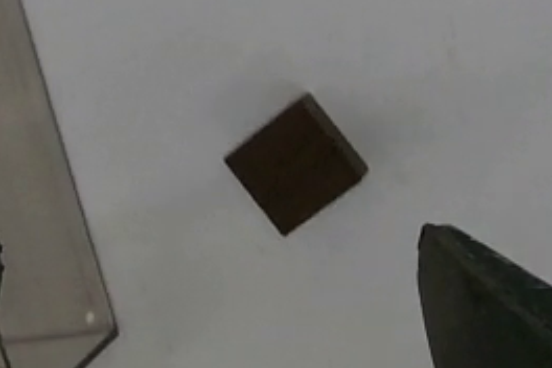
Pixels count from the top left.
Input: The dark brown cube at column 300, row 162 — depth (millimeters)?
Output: 233mm
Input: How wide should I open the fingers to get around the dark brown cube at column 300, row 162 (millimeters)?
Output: 31mm
